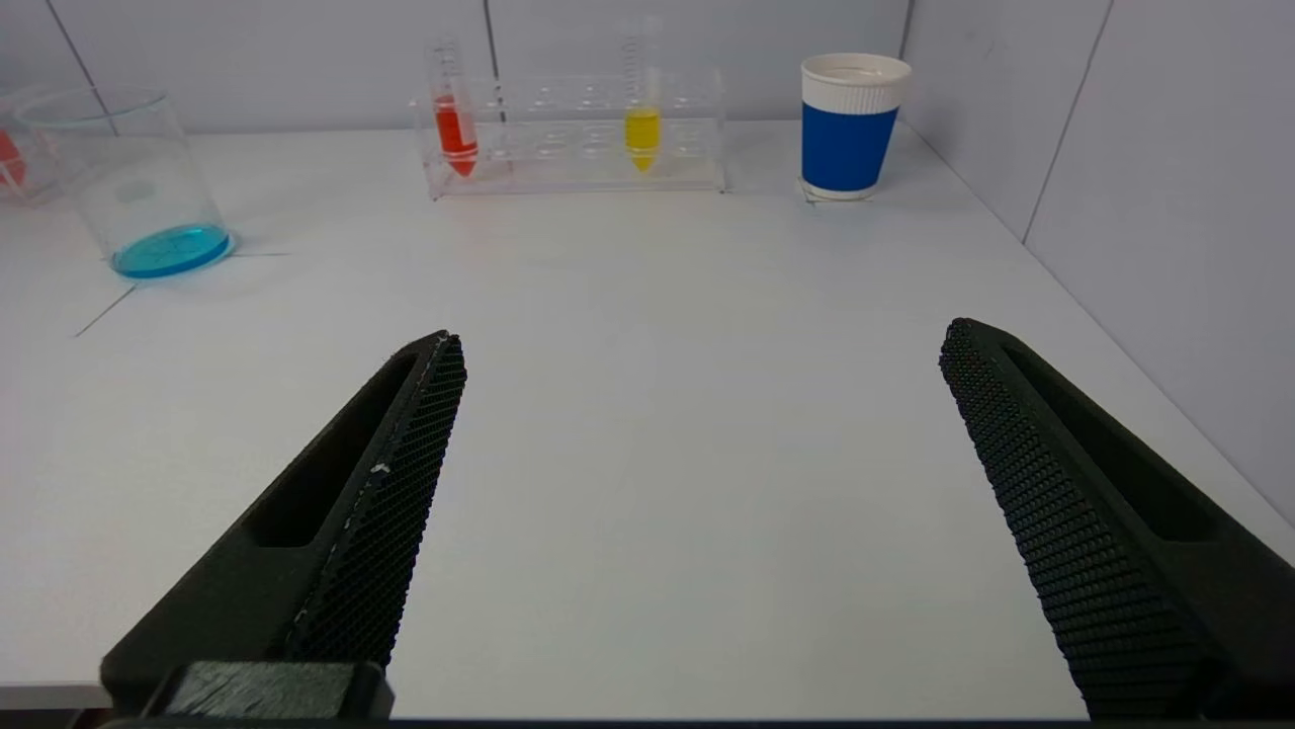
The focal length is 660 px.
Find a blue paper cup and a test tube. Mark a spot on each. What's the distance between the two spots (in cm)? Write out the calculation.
Blue paper cup: pixel (852, 82), depth ≈ 44.3 cm
Test tube: pixel (451, 104), depth ≈ 49.7 cm
Difference in the image plane ≈ 28.7 cm
Depth difference = 49.7 - 44.3 = 5.4 cm
Straight-line distance = √(difference in the image plane² + depth difference²) = √(28.7² + 5.4²) = 29.2 cm
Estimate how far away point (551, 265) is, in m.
0.43
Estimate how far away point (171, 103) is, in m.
0.41
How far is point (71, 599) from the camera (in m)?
0.24
